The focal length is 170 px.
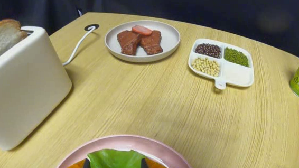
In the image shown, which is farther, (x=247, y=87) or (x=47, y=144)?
(x=247, y=87)

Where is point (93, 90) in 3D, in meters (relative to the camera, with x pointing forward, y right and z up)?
(0.353, -0.118, -0.014)

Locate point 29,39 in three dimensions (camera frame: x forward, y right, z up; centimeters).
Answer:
(21.3, -18.1, 8.4)

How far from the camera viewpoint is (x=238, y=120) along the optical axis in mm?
286

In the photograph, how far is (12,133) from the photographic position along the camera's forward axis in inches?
8.63

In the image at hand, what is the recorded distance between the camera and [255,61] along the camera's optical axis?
415 mm

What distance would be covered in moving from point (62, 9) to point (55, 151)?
0.962m

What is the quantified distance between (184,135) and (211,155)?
0.198 feet

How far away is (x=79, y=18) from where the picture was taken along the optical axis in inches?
27.56

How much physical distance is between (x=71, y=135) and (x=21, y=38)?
0.211m

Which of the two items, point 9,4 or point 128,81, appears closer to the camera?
point 128,81

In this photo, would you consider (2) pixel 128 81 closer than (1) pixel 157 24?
Yes

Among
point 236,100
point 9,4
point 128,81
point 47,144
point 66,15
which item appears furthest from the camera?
point 66,15

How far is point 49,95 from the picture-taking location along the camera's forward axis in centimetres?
28.0

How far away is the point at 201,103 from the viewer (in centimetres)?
32.1

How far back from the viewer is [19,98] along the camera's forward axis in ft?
0.713

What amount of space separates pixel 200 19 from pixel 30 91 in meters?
0.661

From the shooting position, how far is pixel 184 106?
0.318m

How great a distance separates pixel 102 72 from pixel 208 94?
0.801 ft

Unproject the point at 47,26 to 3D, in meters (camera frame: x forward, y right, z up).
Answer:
(0.844, -0.579, 0.405)

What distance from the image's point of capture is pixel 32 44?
21.2 centimetres

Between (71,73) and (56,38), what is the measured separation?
0.278 metres

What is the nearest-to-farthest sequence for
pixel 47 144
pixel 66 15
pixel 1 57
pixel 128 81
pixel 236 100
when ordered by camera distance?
pixel 1 57
pixel 47 144
pixel 236 100
pixel 128 81
pixel 66 15
